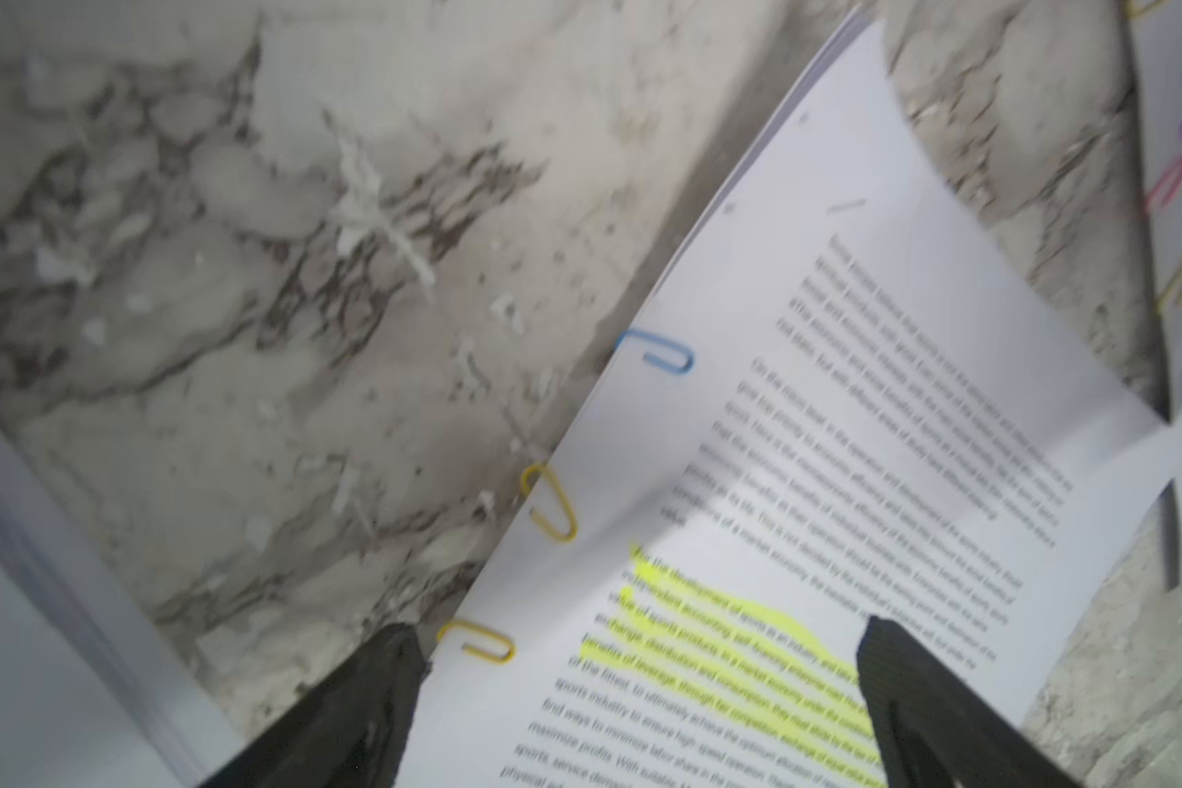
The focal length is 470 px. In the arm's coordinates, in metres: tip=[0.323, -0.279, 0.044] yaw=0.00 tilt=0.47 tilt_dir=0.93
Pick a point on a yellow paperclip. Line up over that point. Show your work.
Yellow paperclip: at (540, 467)
Going straight down, the gripper lands at: (594, 569)
Gap right in the image ≈ -0.014 m
Gap up in the image ≈ 0.027 m
Image right, in the arm's axes = (cos(yaw), sin(yaw)) = (cos(0.00), sin(0.00)) = (1.000, 0.000)
Image up, in the arm's axes = (-sin(yaw), cos(yaw)) = (0.000, 1.000)
Move = gap right * image right + gap up * image up = -0.014 * (1.000, 0.000) + 0.027 * (0.000, 1.000) = (-0.014, 0.027) m
Goal = tip + move = (0.323, -0.279) + (-0.014, 0.027) = (0.309, -0.252) m
Length of the move = sqrt((-0.014)^2 + 0.027^2) = 0.030 m
Lined up before moving (within 0.02 m)? 0.030 >= 0.02, so no
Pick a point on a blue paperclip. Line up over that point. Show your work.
Blue paperclip: at (656, 360)
Going straight down, the gripper lands at: (594, 569)
Gap right in the image ≈ 0.017 m
Gap up in the image ≈ 0.052 m
Image right, in the arm's axes = (cos(yaw), sin(yaw)) = (cos(0.00), sin(0.00)) = (1.000, 0.000)
Image up, in the arm's axes = (-sin(yaw), cos(yaw)) = (0.000, 1.000)
Move = gap right * image right + gap up * image up = 0.017 * (1.000, 0.000) + 0.052 * (0.000, 1.000) = (0.017, 0.052) m
Goal = tip + move = (0.323, -0.279) + (0.017, 0.052) = (0.340, -0.227) m
Length of the move = sqrt(0.017^2 + 0.052^2) = 0.055 m
Lined up before moving (within 0.02 m)? 0.055 >= 0.02, so no
